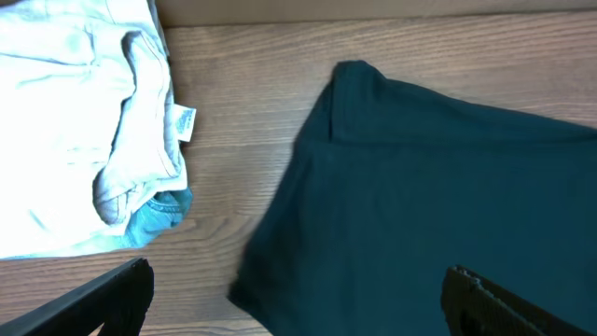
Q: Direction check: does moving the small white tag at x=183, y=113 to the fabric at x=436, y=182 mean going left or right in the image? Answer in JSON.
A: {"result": "right"}
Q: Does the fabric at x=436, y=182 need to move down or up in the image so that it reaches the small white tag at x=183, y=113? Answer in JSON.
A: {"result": "up"}
